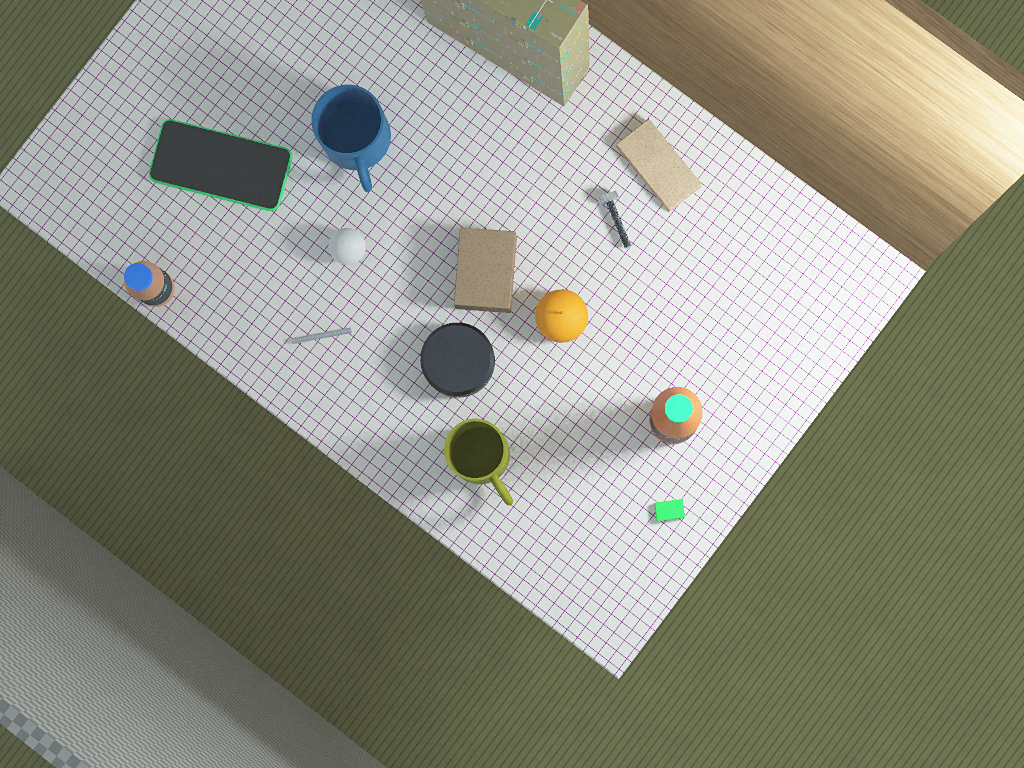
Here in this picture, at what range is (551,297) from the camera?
99.95 inches

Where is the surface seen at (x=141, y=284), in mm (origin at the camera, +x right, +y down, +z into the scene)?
(-417, -112, 2501)

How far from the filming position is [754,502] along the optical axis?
3.436 meters

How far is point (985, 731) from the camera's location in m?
3.392

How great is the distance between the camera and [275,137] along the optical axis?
261.8 cm

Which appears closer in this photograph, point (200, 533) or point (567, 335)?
point (567, 335)

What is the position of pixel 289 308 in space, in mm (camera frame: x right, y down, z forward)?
(-260, -88, 2600)

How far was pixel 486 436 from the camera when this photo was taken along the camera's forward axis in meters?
2.573

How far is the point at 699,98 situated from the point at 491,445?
66.4 cm

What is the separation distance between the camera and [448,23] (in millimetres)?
2551

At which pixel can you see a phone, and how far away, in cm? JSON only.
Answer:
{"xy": [220, 165], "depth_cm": 260.9}

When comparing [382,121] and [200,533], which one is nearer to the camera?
[382,121]

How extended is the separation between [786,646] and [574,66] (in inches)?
49.00

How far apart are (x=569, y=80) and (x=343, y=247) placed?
1.056 feet

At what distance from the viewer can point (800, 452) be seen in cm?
344.0

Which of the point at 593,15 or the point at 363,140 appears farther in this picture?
the point at 593,15

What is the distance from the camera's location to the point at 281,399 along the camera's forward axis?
2590 millimetres

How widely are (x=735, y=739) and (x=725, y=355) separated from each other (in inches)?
40.04
